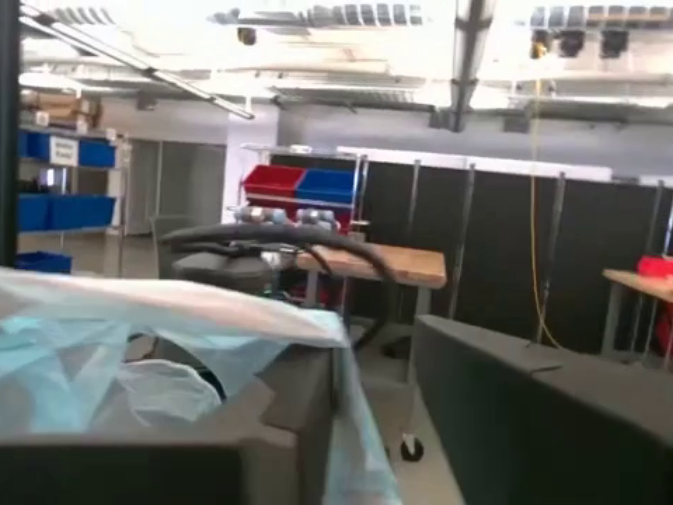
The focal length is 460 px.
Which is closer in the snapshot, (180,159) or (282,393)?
(282,393)

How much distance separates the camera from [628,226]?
3.975 metres

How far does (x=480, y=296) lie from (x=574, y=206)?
3.788ft

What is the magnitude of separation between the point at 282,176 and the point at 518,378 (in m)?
4.332

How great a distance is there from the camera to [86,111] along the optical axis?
3759 mm

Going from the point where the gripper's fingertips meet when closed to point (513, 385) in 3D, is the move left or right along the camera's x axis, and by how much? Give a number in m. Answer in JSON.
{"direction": "right", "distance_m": 0.018}

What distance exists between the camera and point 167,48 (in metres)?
4.672

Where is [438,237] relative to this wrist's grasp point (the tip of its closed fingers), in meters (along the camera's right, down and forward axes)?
(0.941, -0.156, 4.165)

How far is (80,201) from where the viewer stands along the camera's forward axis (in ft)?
12.507

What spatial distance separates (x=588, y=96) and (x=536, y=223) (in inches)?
55.94

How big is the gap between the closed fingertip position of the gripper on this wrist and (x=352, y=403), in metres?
0.018

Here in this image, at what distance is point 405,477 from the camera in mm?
2223

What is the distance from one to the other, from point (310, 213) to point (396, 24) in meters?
1.628

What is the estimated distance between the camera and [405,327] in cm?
339.0

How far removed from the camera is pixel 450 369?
7.6 centimetres

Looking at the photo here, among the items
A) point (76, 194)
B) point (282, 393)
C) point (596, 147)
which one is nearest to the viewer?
point (282, 393)

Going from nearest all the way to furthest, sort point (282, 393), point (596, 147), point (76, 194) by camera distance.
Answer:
point (282, 393), point (76, 194), point (596, 147)

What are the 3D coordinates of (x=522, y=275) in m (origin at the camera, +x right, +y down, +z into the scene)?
(1.688, 0.212, 4.145)

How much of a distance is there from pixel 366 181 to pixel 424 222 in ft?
2.243

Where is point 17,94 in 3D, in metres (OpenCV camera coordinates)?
(-0.374, -0.185, 0.522)

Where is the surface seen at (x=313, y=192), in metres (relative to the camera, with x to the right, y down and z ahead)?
(-0.218, -0.550, 4.205)

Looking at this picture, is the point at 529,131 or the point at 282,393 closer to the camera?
the point at 282,393

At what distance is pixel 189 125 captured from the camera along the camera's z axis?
5.344 metres

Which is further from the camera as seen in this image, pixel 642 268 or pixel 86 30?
pixel 86 30

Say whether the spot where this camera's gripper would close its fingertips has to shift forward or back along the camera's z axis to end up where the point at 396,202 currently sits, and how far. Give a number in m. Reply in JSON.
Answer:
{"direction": "forward", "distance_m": 4.263}

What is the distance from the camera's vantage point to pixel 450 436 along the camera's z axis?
7.7 centimetres

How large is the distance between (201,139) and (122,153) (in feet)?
4.569
